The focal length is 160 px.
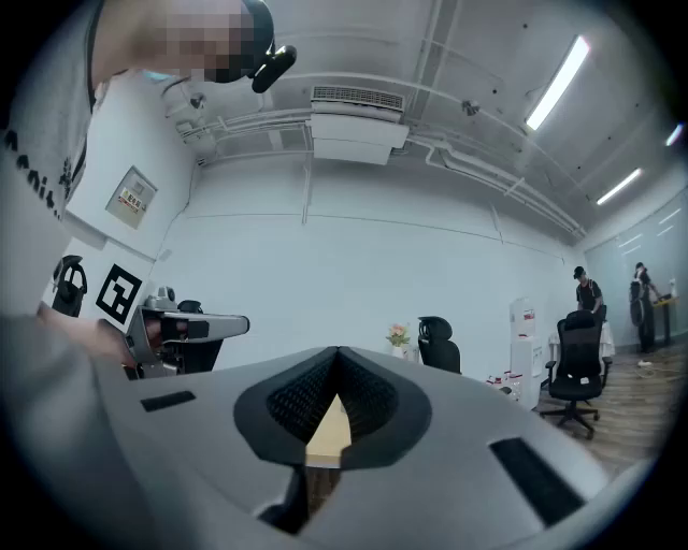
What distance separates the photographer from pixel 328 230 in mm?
1595

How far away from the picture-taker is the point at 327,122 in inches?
50.42

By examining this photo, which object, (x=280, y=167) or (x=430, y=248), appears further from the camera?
(x=280, y=167)

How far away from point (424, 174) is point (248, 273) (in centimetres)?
255.9

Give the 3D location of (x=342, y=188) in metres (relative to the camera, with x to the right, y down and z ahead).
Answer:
(0.009, -0.939, 1.793)

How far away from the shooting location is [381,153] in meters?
1.569

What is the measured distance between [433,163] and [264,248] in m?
2.063

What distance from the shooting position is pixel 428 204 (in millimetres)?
1803

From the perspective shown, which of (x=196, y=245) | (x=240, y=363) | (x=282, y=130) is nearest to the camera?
(x=240, y=363)

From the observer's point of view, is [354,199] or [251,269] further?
[354,199]

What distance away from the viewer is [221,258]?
1.440 m

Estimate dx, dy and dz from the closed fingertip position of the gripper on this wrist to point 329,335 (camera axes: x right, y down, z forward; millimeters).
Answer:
(-94, 509, 1181)

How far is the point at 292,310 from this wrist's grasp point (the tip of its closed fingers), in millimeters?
1331

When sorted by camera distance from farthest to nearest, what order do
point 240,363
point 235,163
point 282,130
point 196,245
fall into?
point 235,163, point 282,130, point 196,245, point 240,363

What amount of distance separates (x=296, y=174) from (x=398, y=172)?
135.5cm

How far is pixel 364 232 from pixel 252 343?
1477 millimetres

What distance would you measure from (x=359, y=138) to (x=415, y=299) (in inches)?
67.97

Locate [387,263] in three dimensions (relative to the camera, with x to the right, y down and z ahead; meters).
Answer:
(0.439, -0.044, 1.518)

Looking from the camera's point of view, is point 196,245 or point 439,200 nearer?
point 196,245

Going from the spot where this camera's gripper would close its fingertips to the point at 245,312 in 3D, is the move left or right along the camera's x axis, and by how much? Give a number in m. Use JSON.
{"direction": "left", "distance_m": 0.850}

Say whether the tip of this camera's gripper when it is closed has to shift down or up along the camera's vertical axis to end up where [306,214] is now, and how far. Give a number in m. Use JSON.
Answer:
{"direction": "up", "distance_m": 0.624}

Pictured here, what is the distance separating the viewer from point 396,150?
60.56 inches

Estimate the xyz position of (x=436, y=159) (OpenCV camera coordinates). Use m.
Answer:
(1.150, -1.315, 1.575)

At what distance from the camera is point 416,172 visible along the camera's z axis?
6.568 feet

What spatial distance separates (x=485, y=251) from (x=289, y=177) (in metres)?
2.614

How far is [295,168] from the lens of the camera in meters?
1.857

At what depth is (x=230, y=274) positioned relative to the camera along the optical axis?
1.395 metres
